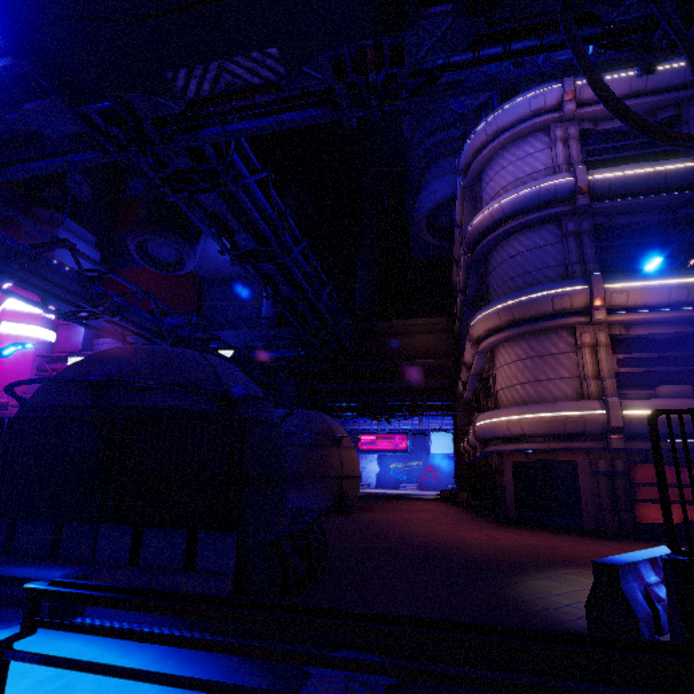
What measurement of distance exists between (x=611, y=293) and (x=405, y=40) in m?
13.2

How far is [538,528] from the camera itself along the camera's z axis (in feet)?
54.5

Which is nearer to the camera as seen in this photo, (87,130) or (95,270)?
(87,130)

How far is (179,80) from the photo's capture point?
15.6ft

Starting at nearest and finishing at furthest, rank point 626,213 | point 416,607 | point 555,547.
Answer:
point 416,607
point 555,547
point 626,213

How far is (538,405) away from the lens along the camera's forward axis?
53.7ft

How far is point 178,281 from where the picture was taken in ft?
167

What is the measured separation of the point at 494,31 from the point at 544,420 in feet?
41.4

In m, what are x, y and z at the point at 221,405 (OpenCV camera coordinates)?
(-3.09, 1.46, 10.25)

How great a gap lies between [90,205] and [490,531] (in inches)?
2440

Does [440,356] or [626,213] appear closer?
[626,213]

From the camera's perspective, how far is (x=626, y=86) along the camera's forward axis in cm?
1870

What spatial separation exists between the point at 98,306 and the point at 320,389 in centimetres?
2433

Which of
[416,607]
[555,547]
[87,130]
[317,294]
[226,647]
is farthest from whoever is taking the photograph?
[317,294]

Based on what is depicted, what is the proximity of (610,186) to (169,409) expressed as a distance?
716 inches

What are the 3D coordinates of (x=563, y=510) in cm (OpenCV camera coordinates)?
(812, 619, 1629)

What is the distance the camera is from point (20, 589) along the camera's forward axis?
20.8ft

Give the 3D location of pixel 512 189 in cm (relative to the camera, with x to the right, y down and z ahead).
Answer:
(748, -711, 2014)

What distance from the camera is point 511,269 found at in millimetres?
19396

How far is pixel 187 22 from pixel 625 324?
17.6m

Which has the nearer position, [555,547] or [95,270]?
[555,547]

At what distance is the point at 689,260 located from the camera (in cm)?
1730

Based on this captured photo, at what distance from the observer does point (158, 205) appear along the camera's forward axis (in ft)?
121
